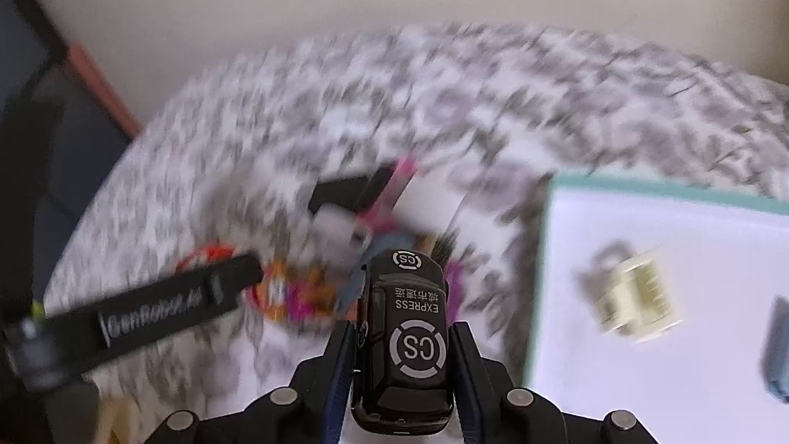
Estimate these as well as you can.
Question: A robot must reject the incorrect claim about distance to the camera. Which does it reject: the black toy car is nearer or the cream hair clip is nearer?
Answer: the cream hair clip is nearer

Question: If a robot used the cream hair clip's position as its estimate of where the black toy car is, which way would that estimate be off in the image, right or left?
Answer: right

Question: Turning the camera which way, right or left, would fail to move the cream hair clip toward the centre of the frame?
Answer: left

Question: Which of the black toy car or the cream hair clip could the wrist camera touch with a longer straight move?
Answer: the cream hair clip

